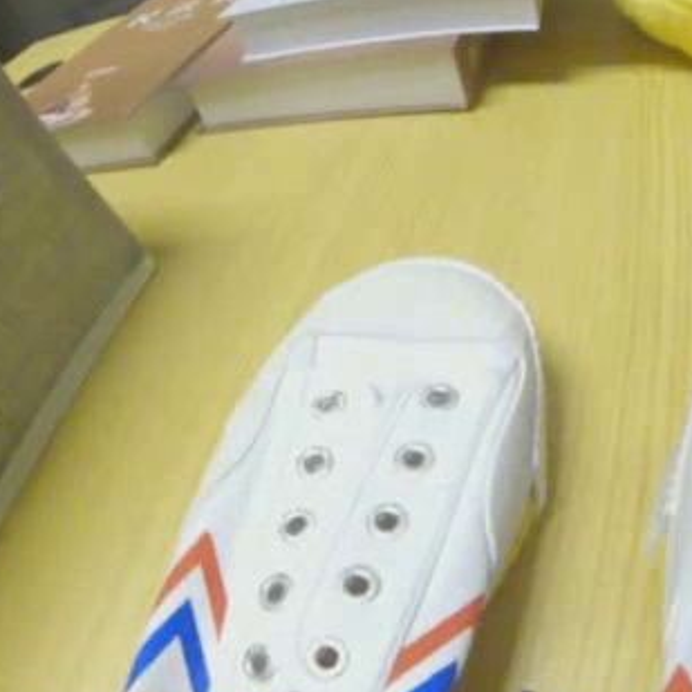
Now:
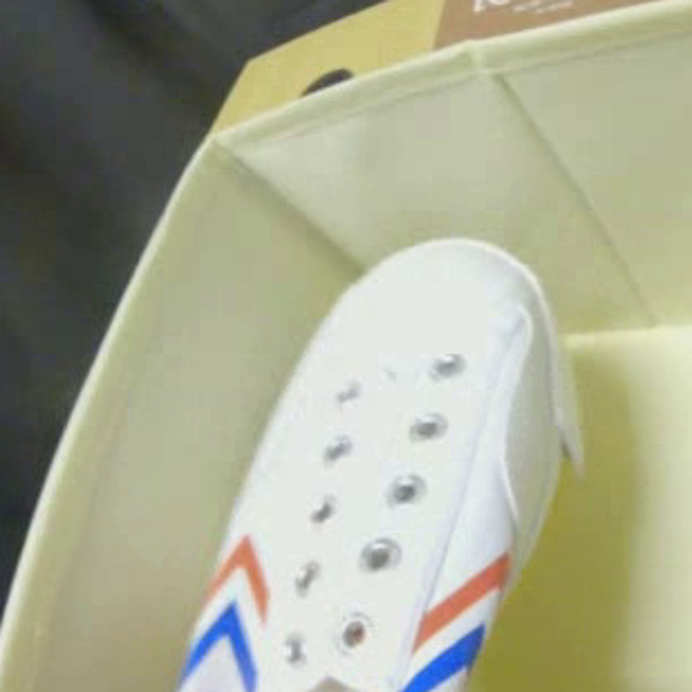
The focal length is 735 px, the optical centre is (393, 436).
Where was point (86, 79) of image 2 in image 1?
out of view
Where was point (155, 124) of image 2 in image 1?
out of view
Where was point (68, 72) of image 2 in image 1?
out of view
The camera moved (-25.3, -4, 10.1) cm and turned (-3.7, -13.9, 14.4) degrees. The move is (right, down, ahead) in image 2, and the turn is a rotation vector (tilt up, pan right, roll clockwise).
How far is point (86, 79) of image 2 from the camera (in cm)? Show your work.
In image 1: out of view, so can't triangulate
Depth by eye ≈ 67.1 cm
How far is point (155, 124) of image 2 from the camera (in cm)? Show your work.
In image 1: out of view, so can't triangulate
Depth by eye ≈ 75.0 cm
